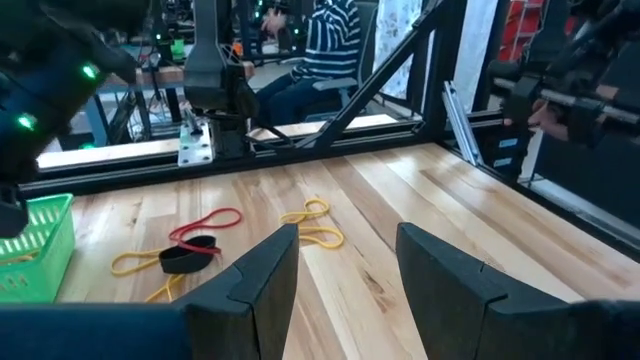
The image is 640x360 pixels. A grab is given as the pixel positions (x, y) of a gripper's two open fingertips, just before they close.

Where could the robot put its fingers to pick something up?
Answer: [[172, 244], [216, 276]]

